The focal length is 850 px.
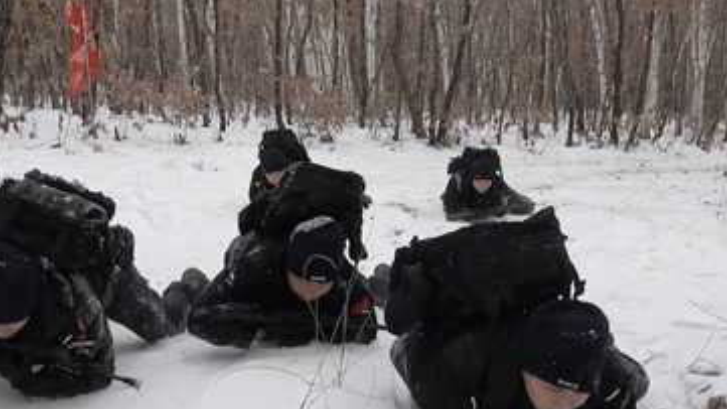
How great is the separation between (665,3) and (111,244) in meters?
11.5

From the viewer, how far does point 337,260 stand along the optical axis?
3.71 metres

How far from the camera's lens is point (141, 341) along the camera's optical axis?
4.07 meters

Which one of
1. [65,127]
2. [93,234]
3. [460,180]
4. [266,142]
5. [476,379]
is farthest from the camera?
[65,127]

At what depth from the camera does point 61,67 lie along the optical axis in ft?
48.6

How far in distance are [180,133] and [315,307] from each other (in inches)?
317

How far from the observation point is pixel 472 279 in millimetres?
2829

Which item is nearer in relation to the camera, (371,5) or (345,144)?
(345,144)

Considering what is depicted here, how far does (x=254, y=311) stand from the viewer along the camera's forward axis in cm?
369

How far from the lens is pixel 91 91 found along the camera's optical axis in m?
11.3

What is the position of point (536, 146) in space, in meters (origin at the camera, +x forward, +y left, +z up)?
(13.42, -2.64, 0.89)

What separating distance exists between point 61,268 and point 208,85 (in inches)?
466

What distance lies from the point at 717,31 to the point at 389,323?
1739cm

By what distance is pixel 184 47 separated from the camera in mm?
15132

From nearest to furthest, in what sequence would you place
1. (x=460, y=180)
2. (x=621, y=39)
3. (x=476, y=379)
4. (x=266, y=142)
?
(x=476, y=379) < (x=266, y=142) < (x=460, y=180) < (x=621, y=39)

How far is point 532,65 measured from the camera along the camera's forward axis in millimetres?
17807

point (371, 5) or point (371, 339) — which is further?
point (371, 5)

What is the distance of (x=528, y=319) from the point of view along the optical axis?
107 inches

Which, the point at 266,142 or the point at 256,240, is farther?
the point at 266,142

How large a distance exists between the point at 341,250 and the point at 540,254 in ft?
3.62

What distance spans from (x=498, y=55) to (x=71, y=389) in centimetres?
1796

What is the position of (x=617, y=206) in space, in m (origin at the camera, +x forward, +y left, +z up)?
(7.93, -2.27, -0.02)

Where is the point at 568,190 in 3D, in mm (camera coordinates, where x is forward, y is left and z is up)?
(8872, -2066, 138)
